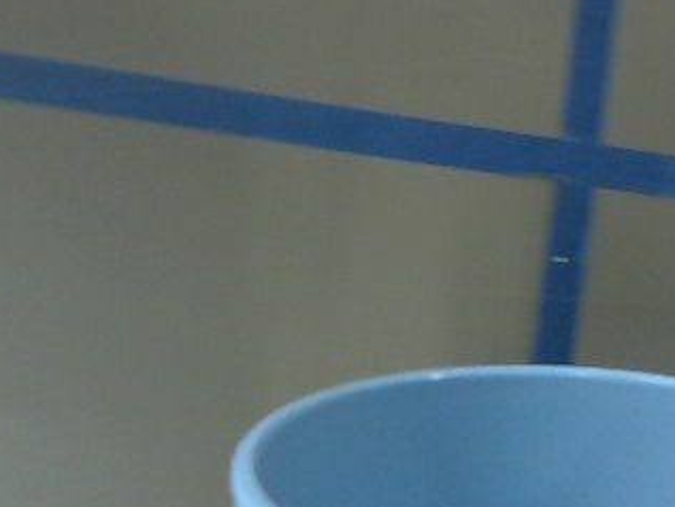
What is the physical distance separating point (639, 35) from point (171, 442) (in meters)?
0.139

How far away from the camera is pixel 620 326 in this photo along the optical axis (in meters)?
0.222

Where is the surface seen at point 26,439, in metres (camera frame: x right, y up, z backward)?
(-0.067, -0.040, -0.219)

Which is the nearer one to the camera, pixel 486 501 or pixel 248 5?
pixel 486 501

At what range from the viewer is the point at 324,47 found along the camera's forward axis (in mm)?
223

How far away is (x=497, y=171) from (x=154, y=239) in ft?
0.251

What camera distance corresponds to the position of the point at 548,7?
0.736 ft

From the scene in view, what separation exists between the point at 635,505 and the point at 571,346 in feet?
0.213

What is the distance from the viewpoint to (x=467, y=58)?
0.733ft

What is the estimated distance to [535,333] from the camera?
0.222 metres

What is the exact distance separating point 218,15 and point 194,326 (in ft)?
0.219

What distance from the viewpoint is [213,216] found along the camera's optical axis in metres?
0.222

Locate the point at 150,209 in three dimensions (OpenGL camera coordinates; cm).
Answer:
(-4.0, 0.9, -22.1)

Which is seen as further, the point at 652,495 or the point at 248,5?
the point at 248,5

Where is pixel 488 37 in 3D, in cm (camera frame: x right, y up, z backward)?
(3.4, 4.8, -22.4)

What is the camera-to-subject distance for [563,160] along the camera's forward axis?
22.3 cm

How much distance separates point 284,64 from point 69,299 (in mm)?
68

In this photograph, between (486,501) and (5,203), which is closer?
(486,501)

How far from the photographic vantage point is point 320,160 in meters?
0.222

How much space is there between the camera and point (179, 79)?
22.2 centimetres
